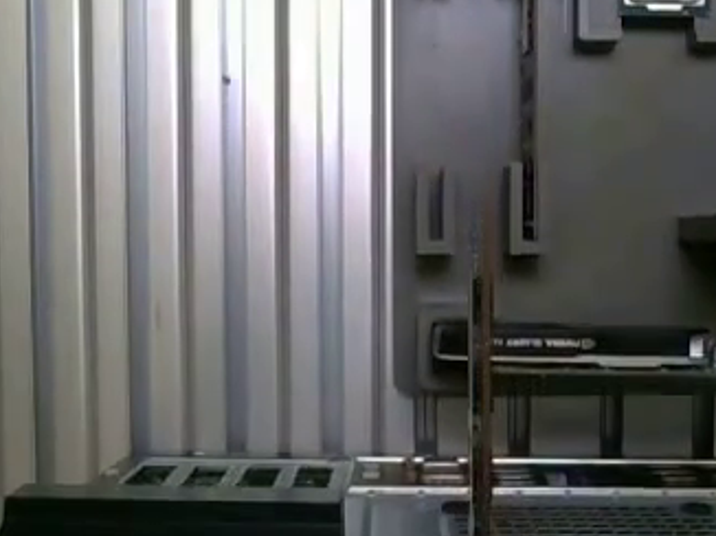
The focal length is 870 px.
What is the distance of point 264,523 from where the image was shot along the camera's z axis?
223 millimetres

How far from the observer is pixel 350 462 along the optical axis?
13.66 inches

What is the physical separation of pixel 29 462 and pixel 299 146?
0.561 feet

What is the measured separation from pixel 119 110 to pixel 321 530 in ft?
0.69

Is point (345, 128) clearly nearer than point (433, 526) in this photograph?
No

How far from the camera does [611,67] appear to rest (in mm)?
347

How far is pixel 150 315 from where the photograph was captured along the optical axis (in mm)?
360

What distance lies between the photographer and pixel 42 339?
362 millimetres

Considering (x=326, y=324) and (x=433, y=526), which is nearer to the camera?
(x=433, y=526)

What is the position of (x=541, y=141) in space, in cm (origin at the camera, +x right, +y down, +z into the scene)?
(7.4, -5.1, 34.9)

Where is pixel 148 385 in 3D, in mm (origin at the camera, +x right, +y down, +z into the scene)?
(-85, 48, 360)

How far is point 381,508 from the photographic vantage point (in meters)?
0.29

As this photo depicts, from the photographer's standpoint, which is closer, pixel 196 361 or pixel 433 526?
pixel 433 526

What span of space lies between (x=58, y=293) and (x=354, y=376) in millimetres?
125

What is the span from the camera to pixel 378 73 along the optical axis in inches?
13.95

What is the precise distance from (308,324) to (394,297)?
0.04 m

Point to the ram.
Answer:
[479, 425]

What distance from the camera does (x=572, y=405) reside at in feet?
1.17
